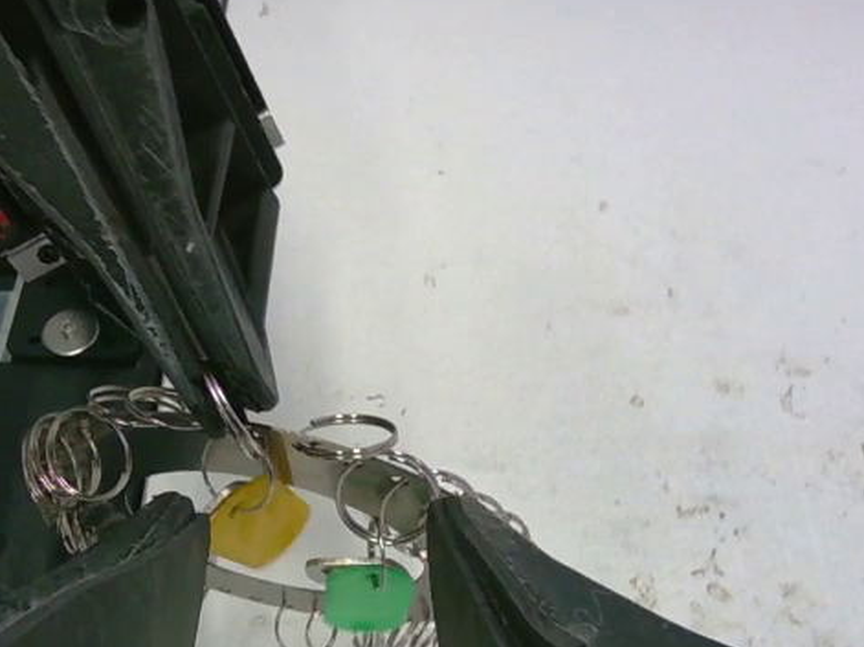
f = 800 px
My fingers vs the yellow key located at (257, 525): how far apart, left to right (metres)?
0.012 m to the left
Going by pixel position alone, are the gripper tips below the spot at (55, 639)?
no
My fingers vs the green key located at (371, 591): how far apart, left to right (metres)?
0.012 m to the right
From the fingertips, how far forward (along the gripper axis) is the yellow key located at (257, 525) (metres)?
about 0.008 m
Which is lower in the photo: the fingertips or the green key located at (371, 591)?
the green key located at (371, 591)
